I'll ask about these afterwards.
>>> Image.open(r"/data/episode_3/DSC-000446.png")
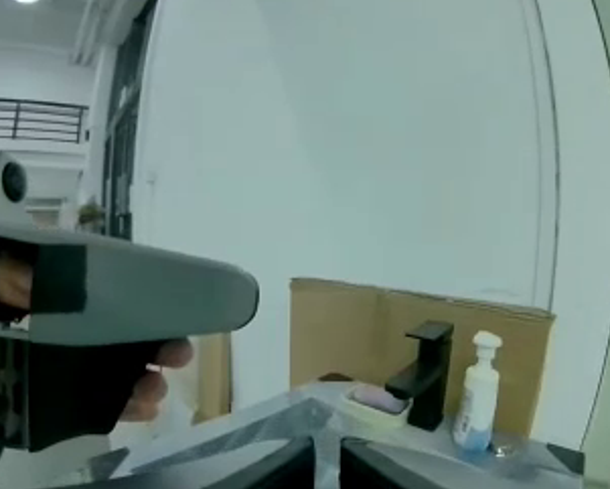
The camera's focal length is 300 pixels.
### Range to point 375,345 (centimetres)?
approx. 60.4 centimetres

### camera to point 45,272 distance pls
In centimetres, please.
approx. 7.0 centimetres

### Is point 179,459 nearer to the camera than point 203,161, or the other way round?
point 179,459

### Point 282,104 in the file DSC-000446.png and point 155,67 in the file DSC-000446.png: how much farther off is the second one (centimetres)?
approx. 104.7 centimetres

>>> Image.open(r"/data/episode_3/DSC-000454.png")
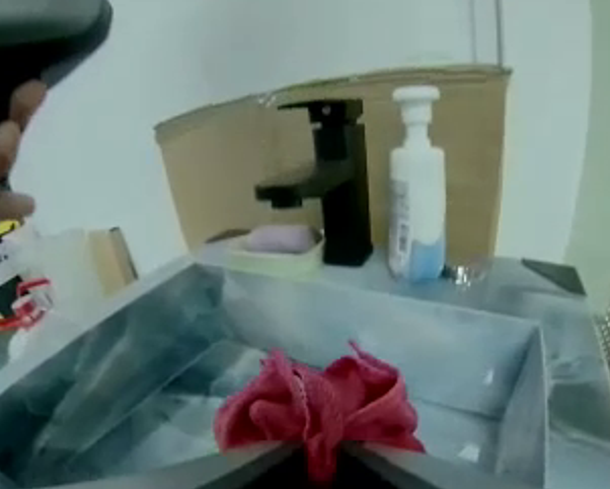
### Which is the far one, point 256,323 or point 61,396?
point 256,323

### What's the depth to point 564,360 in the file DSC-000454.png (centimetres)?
approx. 16.1 centimetres

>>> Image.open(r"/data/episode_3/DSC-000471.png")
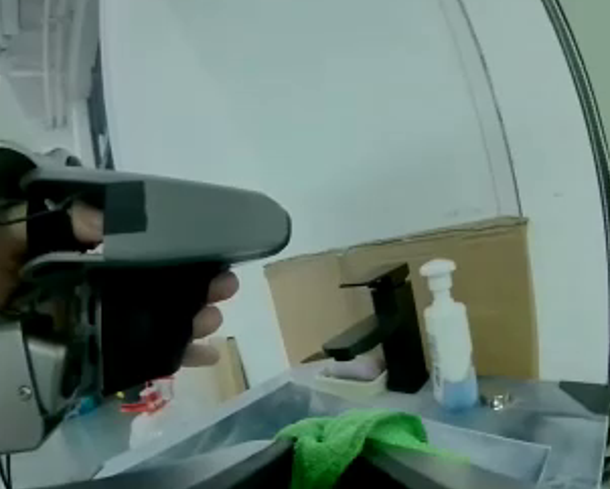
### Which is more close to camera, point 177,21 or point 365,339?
point 365,339

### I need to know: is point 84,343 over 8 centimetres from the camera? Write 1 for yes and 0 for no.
1

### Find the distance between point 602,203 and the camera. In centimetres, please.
approx. 25.5 centimetres

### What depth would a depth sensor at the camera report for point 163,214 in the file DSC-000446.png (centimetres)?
approx. 160.9 centimetres

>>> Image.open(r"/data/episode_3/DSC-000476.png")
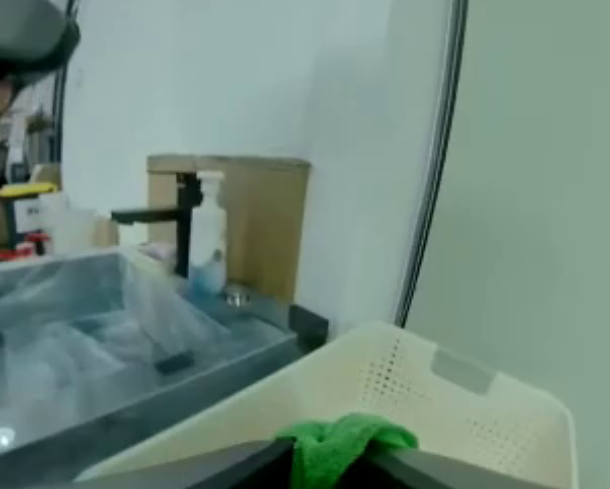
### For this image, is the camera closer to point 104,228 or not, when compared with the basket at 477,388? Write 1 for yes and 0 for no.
0

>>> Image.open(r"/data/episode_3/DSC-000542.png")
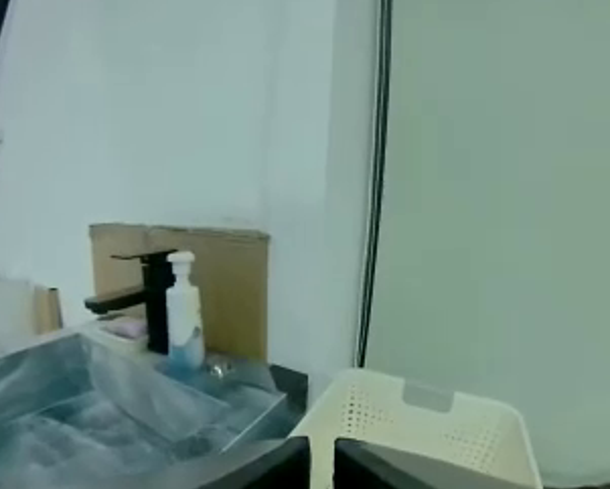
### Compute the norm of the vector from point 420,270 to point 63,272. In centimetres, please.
approx. 111.4 centimetres

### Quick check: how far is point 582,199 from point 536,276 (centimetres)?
approx. 16.8 centimetres

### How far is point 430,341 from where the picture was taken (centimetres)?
approx. 57.1 centimetres

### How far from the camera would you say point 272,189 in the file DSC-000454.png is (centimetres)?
approx. 21.7 centimetres

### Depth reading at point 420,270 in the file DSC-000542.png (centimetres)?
approx. 57.5 centimetres

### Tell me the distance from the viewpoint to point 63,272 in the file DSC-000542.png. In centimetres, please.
approx. 90.7 centimetres

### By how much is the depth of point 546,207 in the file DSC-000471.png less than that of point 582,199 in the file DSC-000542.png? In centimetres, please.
13.0 centimetres

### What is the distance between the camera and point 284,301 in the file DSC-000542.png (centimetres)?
approx. 47.5 centimetres

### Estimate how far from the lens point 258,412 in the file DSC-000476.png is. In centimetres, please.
approx. 22.7 centimetres

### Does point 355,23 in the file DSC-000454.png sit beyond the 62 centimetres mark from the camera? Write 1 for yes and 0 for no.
0

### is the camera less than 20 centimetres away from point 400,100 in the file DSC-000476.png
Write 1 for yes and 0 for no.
0

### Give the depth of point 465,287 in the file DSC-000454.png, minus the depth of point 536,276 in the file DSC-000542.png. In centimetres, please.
-21.0 centimetres

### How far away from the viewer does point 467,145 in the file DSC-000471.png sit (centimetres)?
approx. 38.8 centimetres

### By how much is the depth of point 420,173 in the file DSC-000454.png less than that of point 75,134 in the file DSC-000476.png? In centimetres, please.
128.3 centimetres

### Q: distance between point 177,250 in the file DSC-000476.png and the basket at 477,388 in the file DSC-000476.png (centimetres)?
approx. 48.4 centimetres

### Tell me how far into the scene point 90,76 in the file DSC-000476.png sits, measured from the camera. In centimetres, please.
approx. 132.0 centimetres

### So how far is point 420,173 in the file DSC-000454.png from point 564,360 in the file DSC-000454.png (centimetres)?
approx. 18.1 centimetres

